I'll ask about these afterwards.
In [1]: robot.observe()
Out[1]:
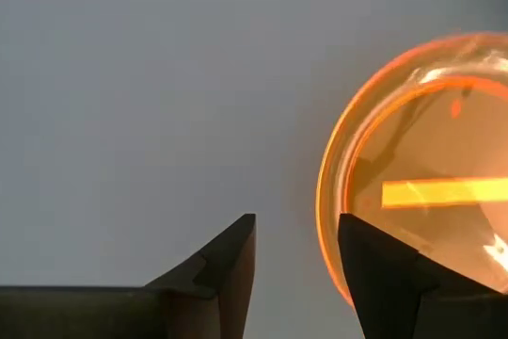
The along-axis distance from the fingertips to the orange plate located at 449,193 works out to 5 cm.
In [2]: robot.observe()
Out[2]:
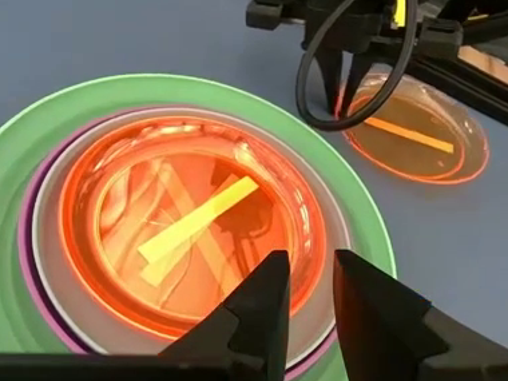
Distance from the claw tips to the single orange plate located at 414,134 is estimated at 38 cm.
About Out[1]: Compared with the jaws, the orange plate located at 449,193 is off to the right.
